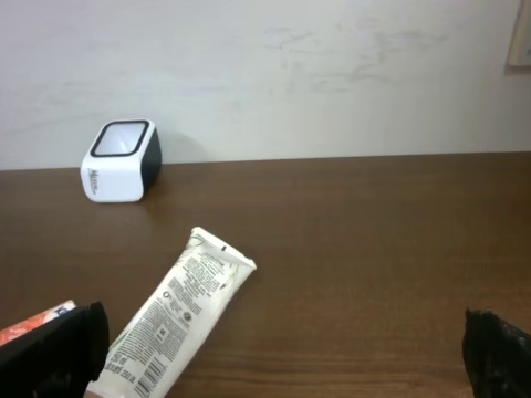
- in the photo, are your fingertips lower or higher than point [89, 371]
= higher
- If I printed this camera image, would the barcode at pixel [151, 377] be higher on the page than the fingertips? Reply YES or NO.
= NO
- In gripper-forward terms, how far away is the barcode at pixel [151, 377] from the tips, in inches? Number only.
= 3.7
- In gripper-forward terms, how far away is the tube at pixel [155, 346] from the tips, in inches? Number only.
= 4.5
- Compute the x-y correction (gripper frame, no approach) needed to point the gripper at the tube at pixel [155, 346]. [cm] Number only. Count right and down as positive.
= (-8.6, 13.0)
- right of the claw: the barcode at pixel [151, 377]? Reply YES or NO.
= NO
